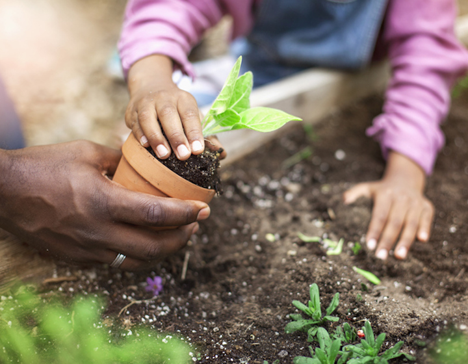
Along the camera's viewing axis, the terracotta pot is 0.374 metres out.
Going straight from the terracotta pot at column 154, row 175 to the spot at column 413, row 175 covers 0.295 metres.
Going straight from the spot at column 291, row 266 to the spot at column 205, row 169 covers 0.132 metres.
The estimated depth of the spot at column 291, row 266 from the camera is 0.449 metres.
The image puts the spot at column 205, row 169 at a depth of 0.383 metres.
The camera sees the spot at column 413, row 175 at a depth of 0.527 metres.
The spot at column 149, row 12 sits 0.505 metres from the camera.
